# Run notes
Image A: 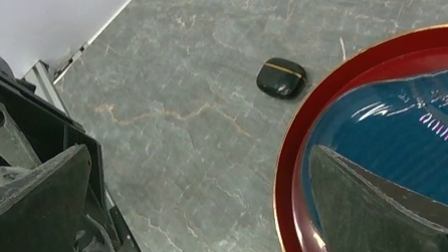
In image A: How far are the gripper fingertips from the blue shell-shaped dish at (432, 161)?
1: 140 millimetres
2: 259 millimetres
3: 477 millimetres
2
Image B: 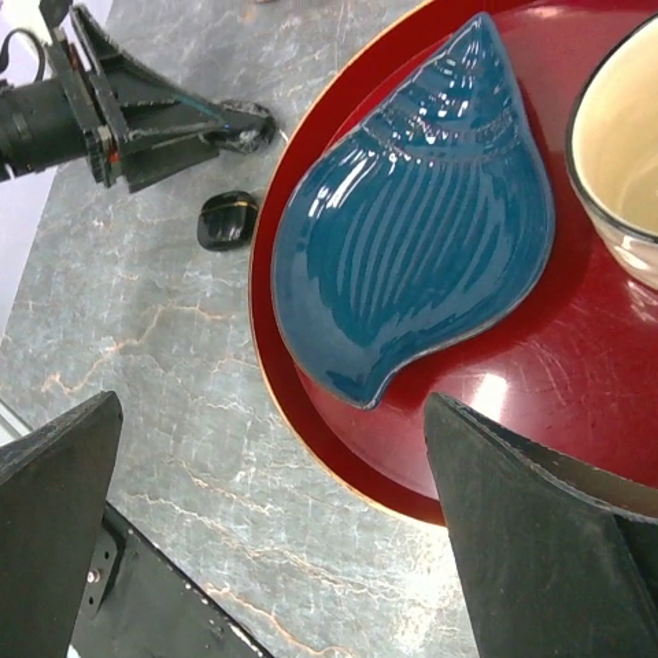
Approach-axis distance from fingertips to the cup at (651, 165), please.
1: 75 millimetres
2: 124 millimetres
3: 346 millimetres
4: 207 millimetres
2
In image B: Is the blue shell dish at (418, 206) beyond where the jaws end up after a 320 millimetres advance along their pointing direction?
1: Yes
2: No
2
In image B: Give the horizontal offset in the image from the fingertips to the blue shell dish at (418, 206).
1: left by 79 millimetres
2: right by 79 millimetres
2
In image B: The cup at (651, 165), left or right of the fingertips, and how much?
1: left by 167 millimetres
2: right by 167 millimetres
2
